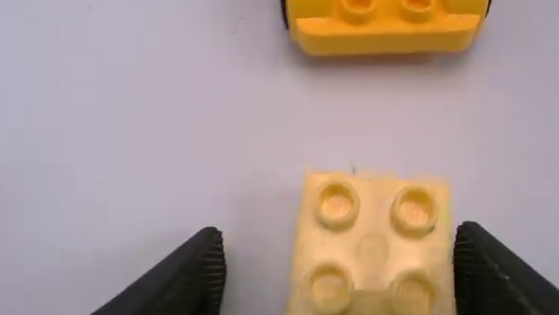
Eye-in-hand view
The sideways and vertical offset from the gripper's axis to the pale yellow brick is 0.006 meters right and 0.009 meters up.
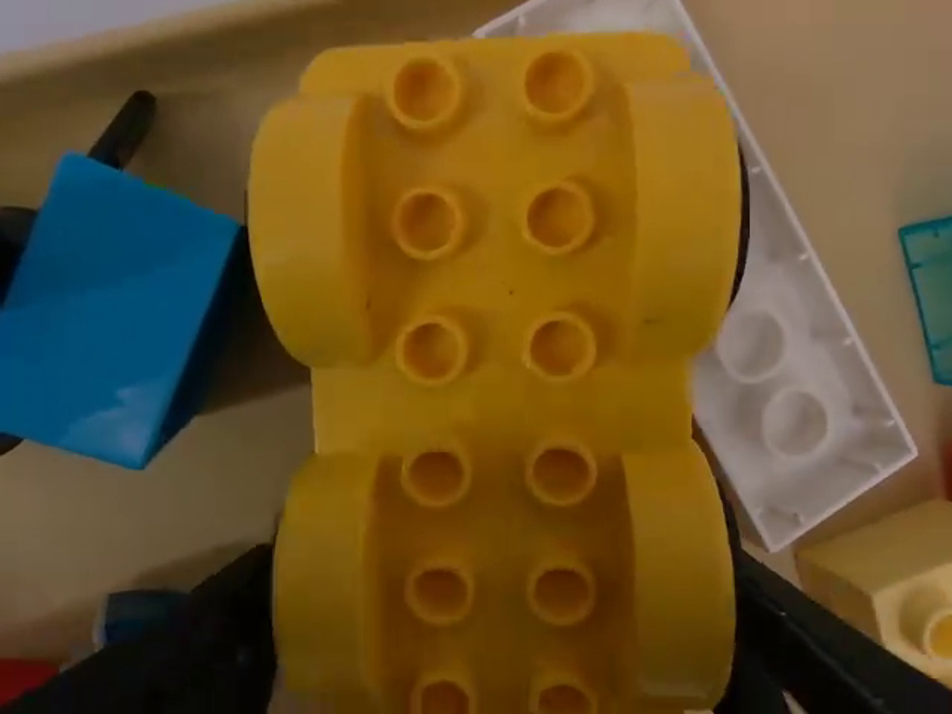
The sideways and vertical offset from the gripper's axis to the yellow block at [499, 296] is 0.001 meters right and 0.049 meters up.
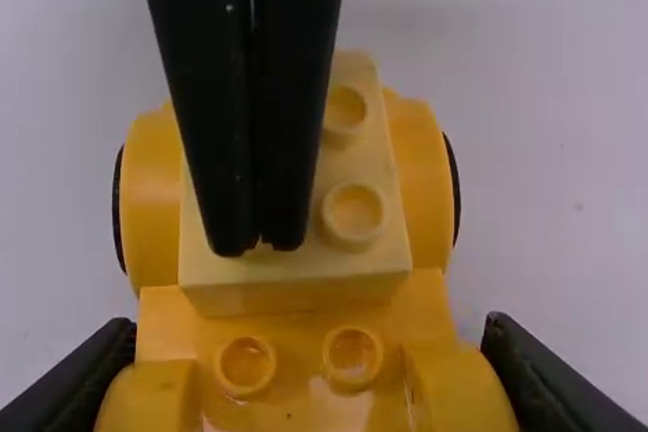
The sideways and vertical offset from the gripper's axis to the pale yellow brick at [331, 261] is 0.003 meters right and 0.025 meters up.
